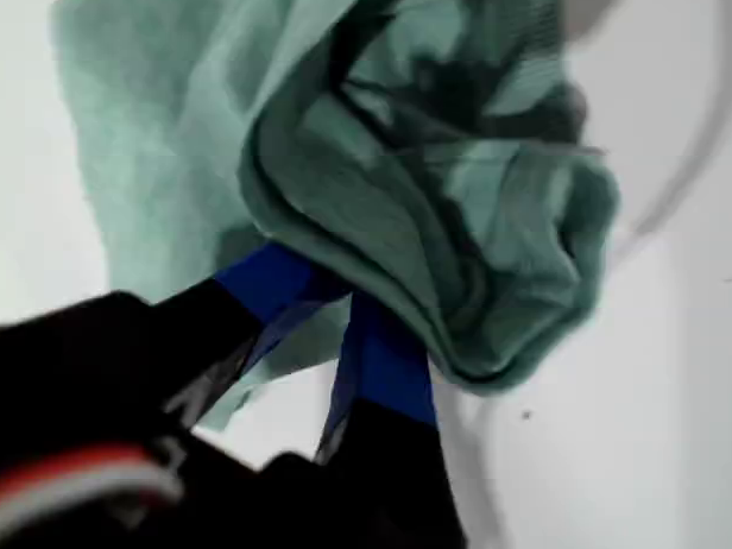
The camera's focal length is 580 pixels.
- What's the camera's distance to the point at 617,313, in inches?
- It's roughly 8.5 in from the lens.
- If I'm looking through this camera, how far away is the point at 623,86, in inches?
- Its depth is about 7.6 in.
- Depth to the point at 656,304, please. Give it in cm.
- 21.1 cm.
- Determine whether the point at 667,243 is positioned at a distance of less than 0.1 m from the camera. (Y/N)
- N
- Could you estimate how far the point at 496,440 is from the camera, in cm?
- Around 24.5 cm.
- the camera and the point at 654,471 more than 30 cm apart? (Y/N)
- N
